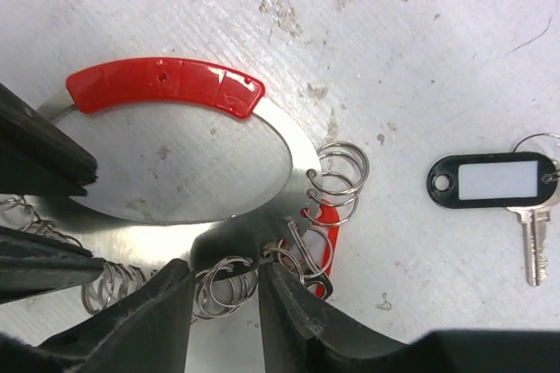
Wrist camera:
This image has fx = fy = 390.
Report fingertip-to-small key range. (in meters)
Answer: Right now, the small key is 0.130 m from the gripper tips.
